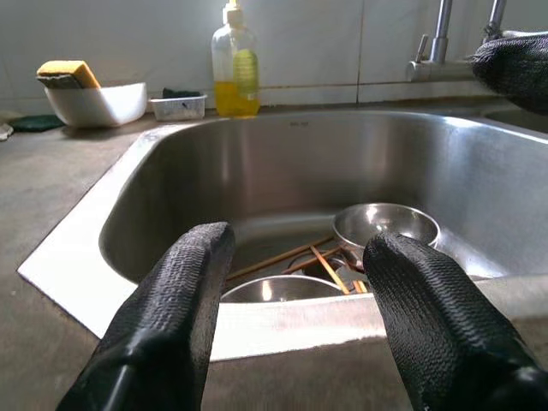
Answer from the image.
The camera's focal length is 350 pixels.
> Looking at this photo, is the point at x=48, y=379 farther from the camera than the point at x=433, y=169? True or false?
false
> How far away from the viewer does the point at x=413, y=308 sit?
75mm
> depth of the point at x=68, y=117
476mm
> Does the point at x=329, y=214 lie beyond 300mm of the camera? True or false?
true
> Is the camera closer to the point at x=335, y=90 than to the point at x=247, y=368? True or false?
false
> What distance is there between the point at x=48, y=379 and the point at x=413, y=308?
118mm
